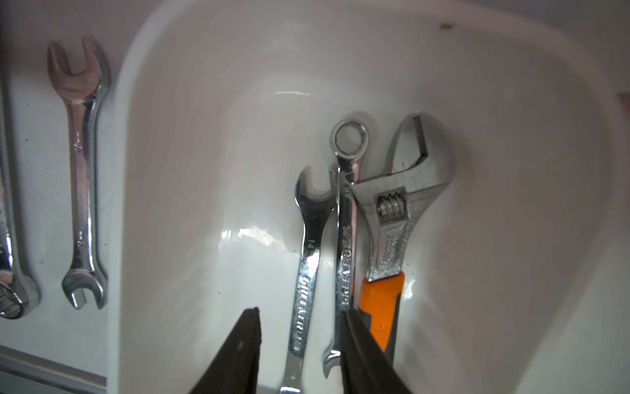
Q1. Determine whether the small wrench @ <348, 159> is within 100 mm of the end-effector fingertips.
a: Yes
b: No
A1. a: Yes

